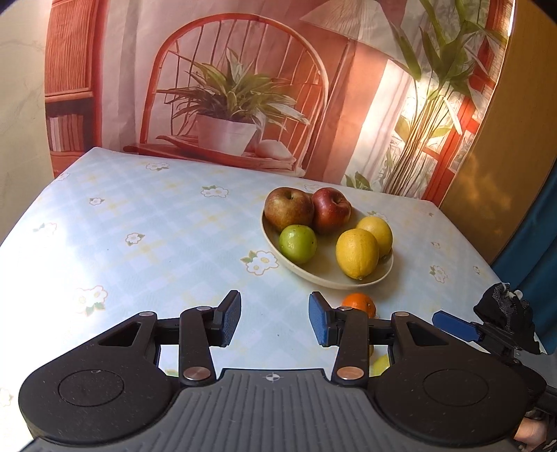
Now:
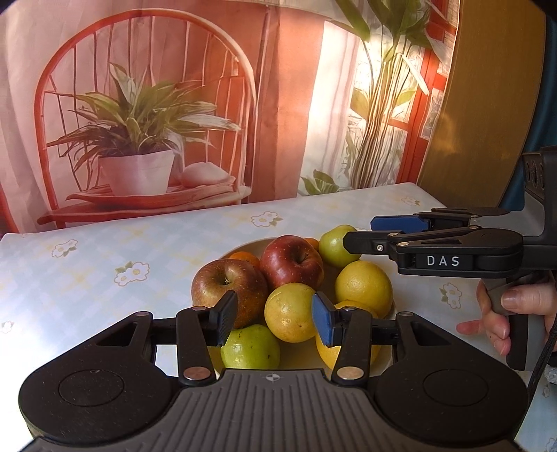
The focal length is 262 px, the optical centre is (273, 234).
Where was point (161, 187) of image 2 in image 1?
[238, 150]
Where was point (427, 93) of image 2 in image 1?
[460, 133]
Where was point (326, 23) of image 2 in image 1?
[388, 61]
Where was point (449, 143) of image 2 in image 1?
[471, 180]
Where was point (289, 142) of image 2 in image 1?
[343, 143]
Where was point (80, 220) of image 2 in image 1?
[162, 157]
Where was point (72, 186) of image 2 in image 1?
[166, 128]
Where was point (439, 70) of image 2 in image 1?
[474, 116]
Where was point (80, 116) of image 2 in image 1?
[192, 78]
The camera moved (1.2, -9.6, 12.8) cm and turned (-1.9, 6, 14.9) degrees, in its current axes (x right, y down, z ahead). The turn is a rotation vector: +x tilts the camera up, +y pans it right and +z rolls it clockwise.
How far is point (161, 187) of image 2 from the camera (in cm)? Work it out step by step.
Match in image 1: (238, 150)
Lens distortion: too large to triangulate
Estimated depth ≈ 43.9 cm
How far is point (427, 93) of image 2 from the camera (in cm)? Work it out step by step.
Match in image 1: (460, 133)
Lens distortion: too large to triangulate
Estimated depth ≈ 49.7 cm
